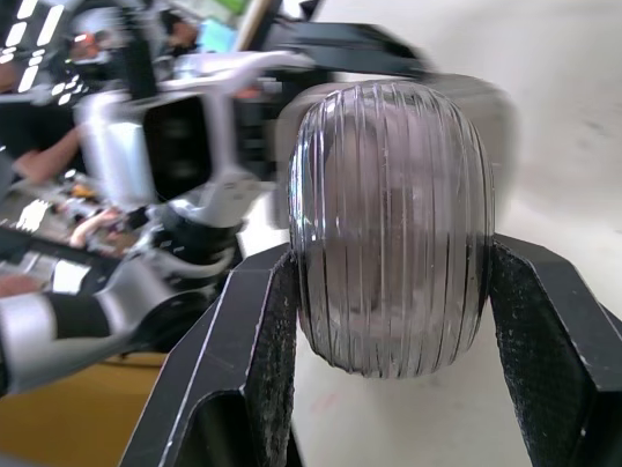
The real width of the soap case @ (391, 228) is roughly 1.6 inches.
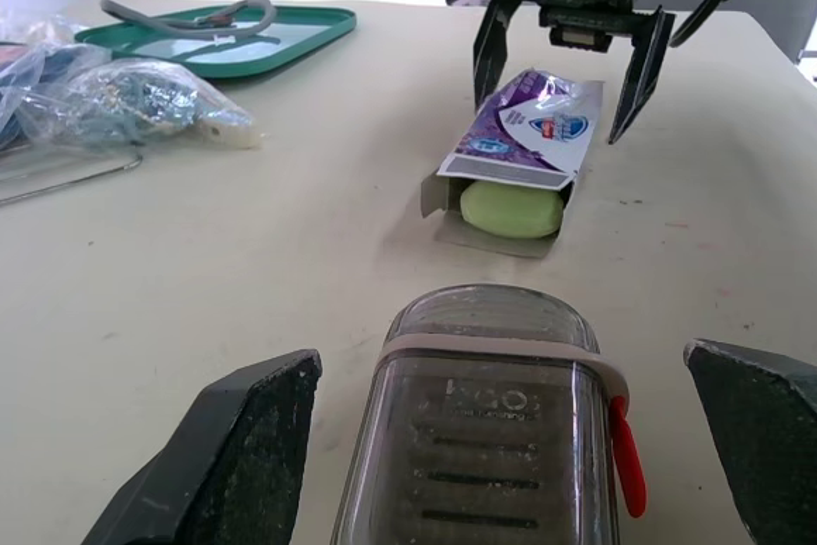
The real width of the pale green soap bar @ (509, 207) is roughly 0.9 inches.
